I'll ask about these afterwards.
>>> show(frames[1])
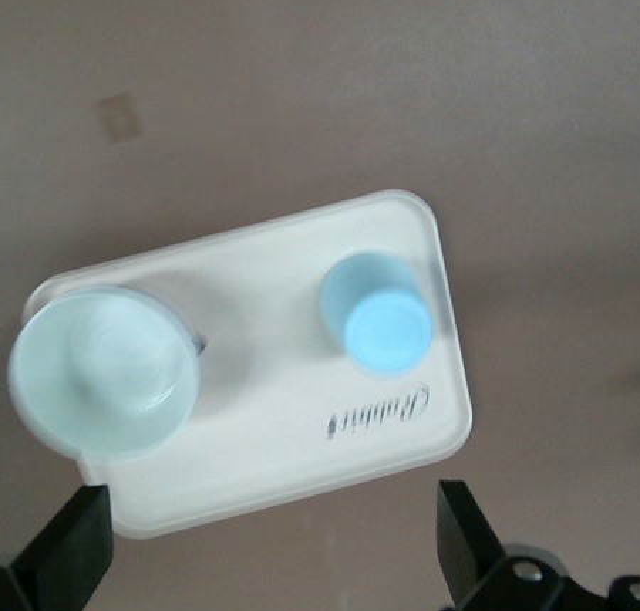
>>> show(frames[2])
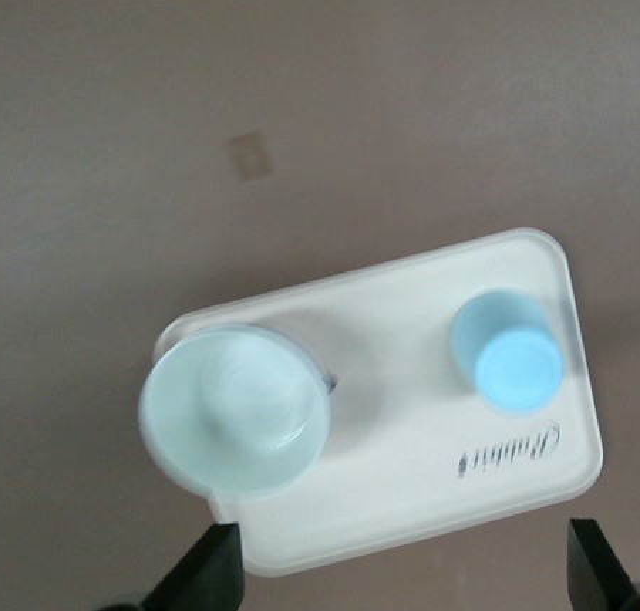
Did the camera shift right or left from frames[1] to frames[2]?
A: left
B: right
A
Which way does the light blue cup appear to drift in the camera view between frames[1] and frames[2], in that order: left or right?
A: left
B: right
B
